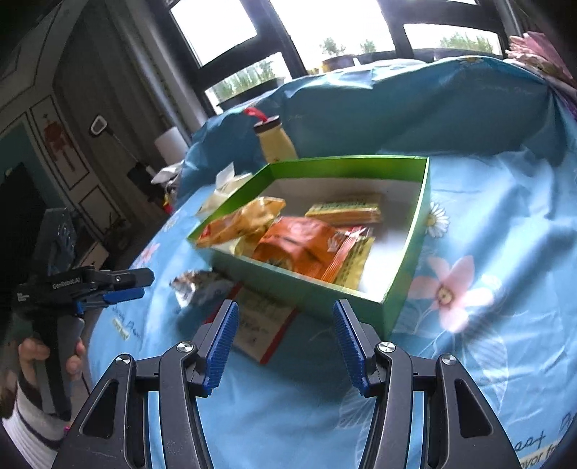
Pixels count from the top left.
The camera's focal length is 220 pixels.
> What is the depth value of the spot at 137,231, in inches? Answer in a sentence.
Looking through the camera, the spot at 137,231 is about 78.3 inches away.
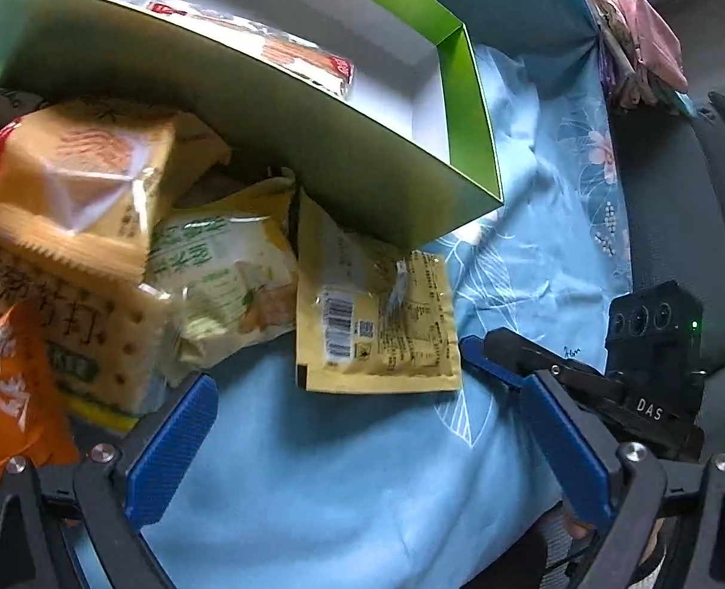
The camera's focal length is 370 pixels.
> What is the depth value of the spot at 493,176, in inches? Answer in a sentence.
Looking through the camera, the spot at 493,176 is about 6.9 inches away.
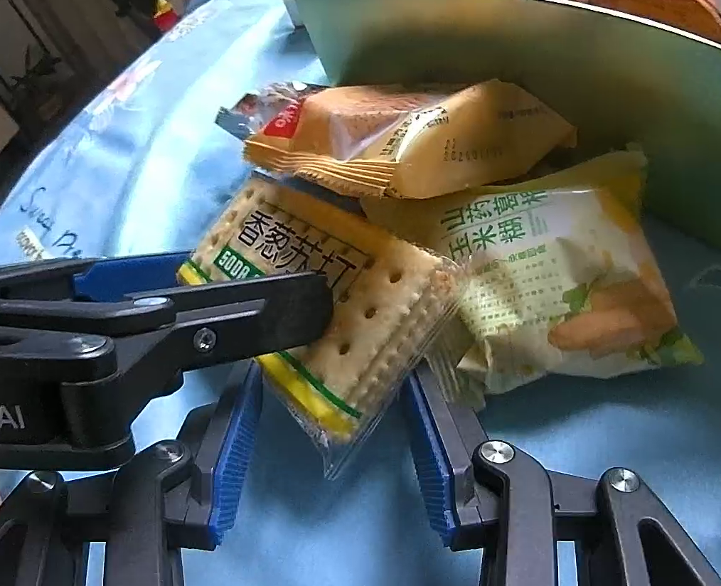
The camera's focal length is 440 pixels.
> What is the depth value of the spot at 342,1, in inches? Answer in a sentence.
Looking through the camera, the spot at 342,1 is about 6.2 inches away.
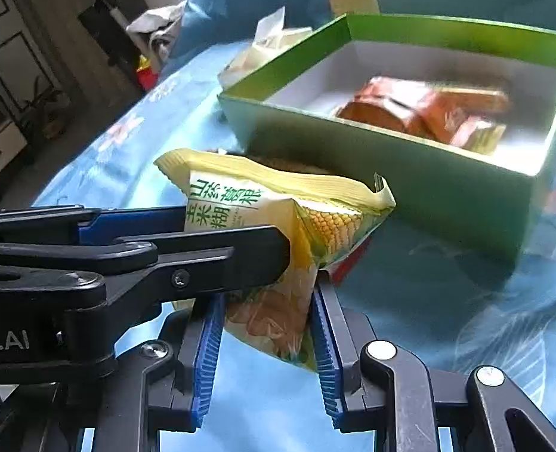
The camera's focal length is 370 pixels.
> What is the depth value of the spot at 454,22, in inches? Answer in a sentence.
Looking through the camera, the spot at 454,22 is about 11.1 inches away.
